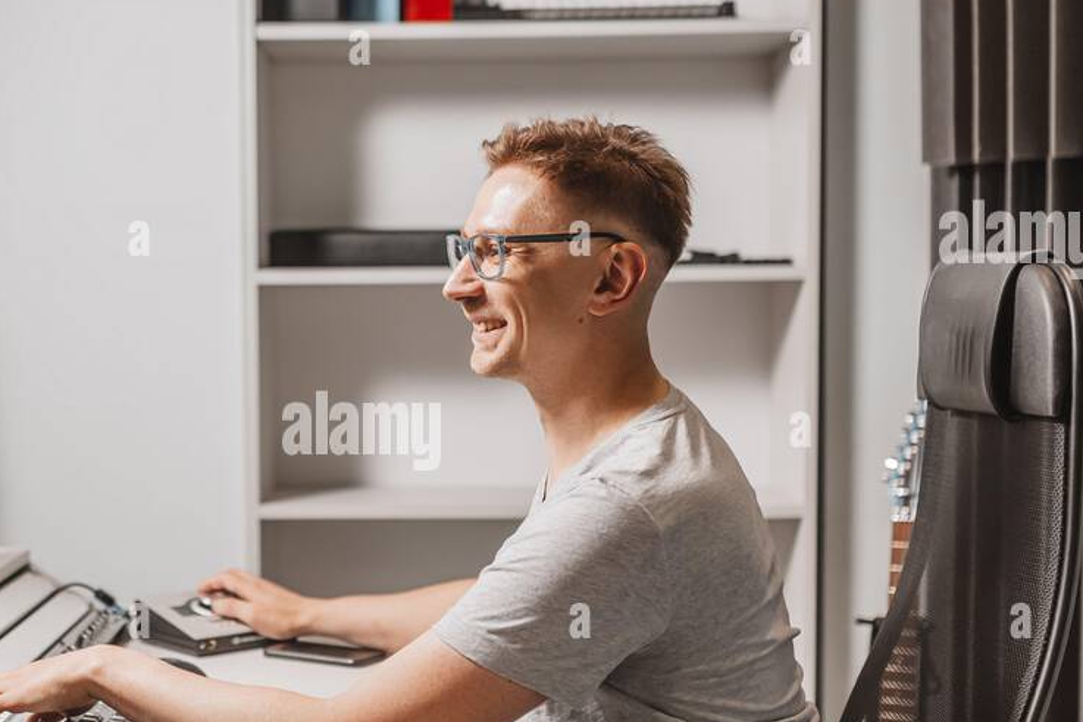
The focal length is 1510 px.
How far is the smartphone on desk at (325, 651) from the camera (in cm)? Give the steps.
Edge pixels: (267, 644), (383, 659)
Actual size: about 15.8 cm
Apparent size = sqrt((383 - 267)^2 + (659 - 644)^2) = 117 px
Distance = focal length * actual size / apparent size = 1510 * 15.8 / 117 = 203.9 cm
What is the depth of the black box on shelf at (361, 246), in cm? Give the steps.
Edge pixels: (267, 248), (446, 248)
Actual size: about 30.4 cm
Apparent size = 446 - 267 = 179 px
Distance = focal length * actual size / apparent size = 1510 * 30.4 / 179 = 256.4 cm
